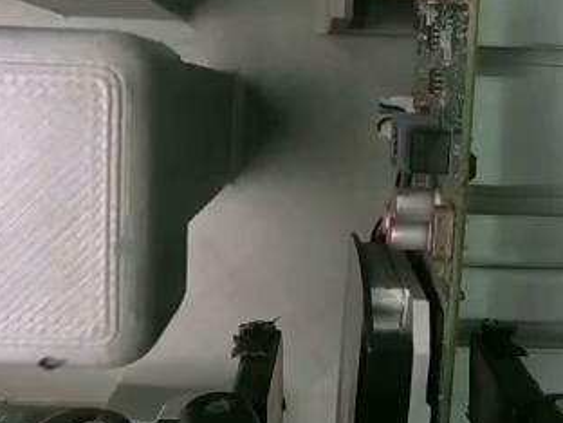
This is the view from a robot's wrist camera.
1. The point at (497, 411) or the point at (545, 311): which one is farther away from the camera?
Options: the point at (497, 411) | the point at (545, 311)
the point at (545, 311)
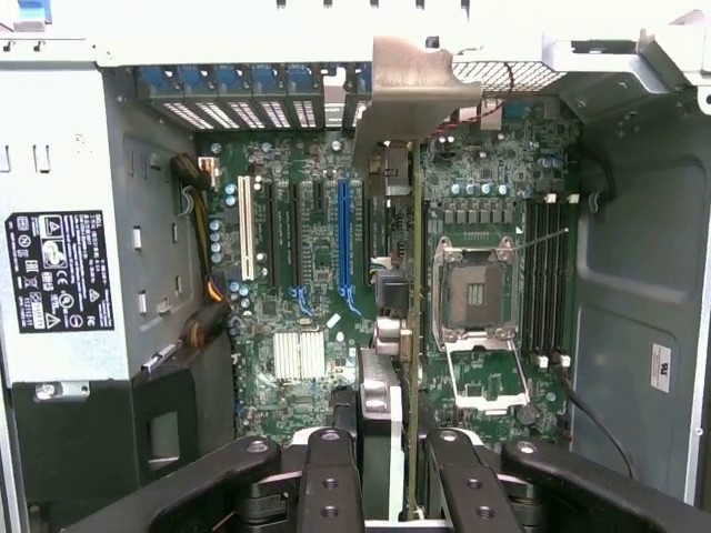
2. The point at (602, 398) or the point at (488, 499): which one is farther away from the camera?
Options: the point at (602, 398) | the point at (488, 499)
the point at (602, 398)
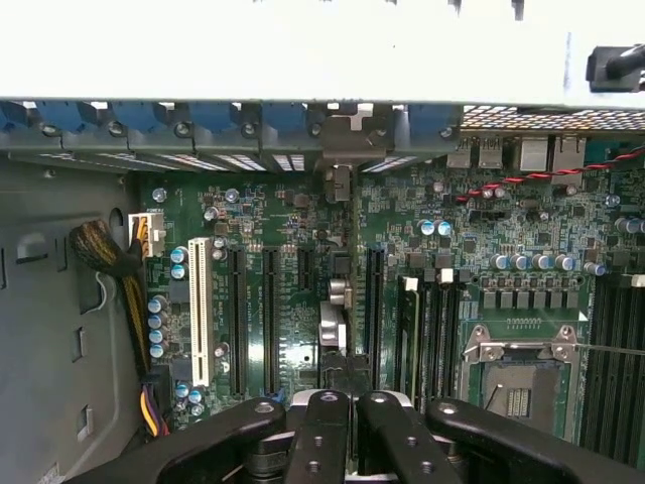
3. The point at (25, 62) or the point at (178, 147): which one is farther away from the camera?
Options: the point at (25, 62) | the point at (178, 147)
the point at (178, 147)
